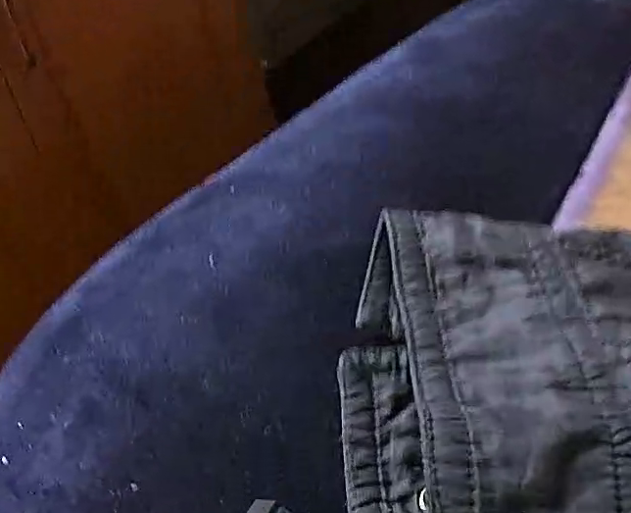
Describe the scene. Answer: A dark grey garment with stitched seams lies on a dark blue, soft-looking surface dotted with small pale specks. Reddish-brown wood shows at the upper left, next to a dark area. At the right edge there is a strip of light purple beside a tan patch.
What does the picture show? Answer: A close view of a dark grey stitched garment on a dark blue, speckled fabric-like surface, with reddish-brown wood behind.
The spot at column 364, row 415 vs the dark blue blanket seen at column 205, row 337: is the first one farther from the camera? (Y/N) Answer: N
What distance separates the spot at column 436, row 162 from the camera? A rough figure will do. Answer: 224mm
